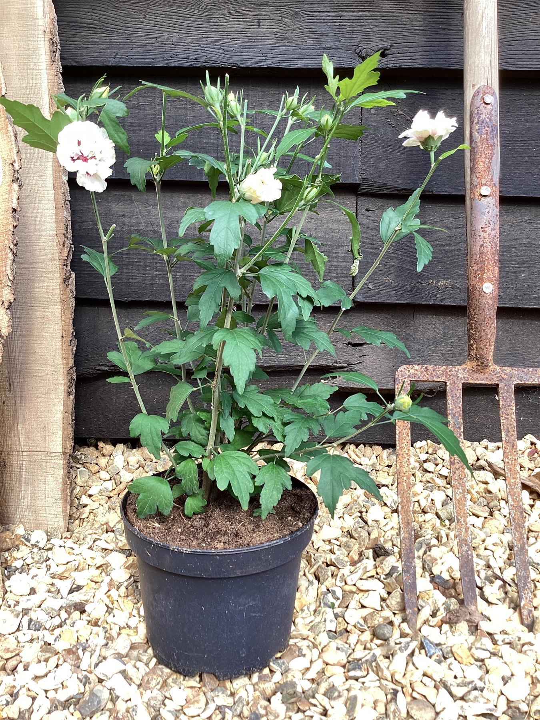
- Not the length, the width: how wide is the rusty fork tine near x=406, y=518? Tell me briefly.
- 1.7 centimeters wide.
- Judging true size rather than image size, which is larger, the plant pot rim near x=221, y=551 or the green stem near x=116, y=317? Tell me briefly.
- the green stem
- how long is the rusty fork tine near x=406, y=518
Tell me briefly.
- 32.0 centimeters end to end.
